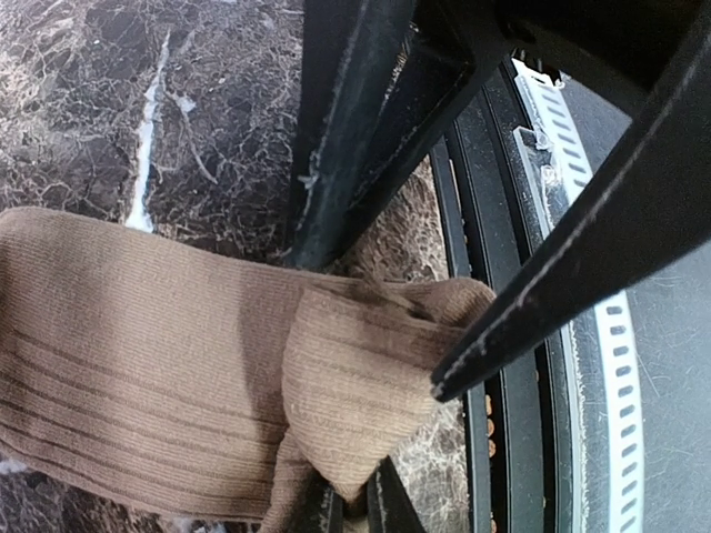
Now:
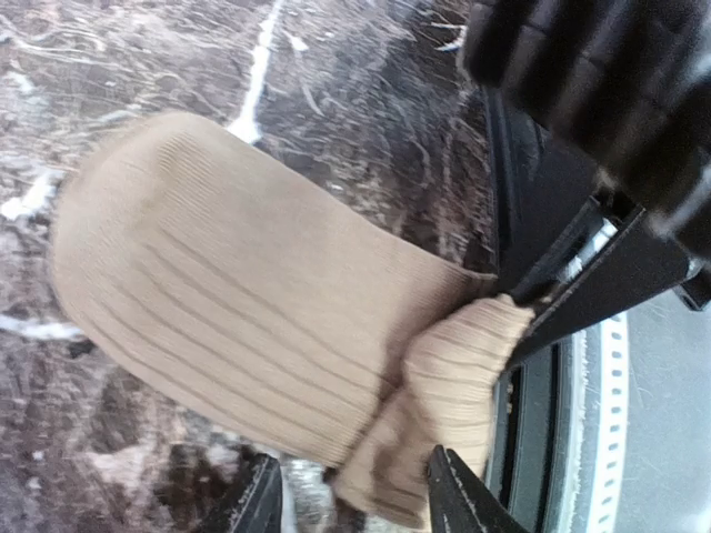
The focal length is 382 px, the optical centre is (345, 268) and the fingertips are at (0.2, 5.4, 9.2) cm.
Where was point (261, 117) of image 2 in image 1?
[151, 206]
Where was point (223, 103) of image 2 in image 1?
[113, 202]
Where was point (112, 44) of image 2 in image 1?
[4, 165]
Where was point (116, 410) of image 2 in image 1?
[80, 528]
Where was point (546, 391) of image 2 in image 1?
[535, 418]
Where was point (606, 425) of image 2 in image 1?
[615, 432]
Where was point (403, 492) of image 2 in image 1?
out of view
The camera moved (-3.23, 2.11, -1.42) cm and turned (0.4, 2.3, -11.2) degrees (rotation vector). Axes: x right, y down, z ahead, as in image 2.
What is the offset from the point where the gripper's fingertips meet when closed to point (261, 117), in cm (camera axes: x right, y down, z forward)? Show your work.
In image 1: (151, 206)
Lens distortion: too large to triangulate
Depth by eye: about 12.3 cm
Right of the camera: about -2.9 cm
Down from the camera: about -5.2 cm
Offset = (right, down, depth) - fingertips = (-2.9, -5.2, 12.3) - (0.2, 5.4, 9.2) = (-3.1, -10.6, 3.1) cm
Between the fingers? no
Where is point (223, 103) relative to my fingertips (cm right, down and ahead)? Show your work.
In image 1: (113, 202)
Lens distortion: too large to triangulate
Depth by eye: about 11.8 cm
Right of the camera: about -4.2 cm
Down from the camera: about -5.6 cm
Offset = (right, down, depth) - fingertips = (-4.2, -5.6, 11.8) - (0.2, 5.4, 9.2) = (-4.4, -11.0, 2.6) cm
Between the fingers? no
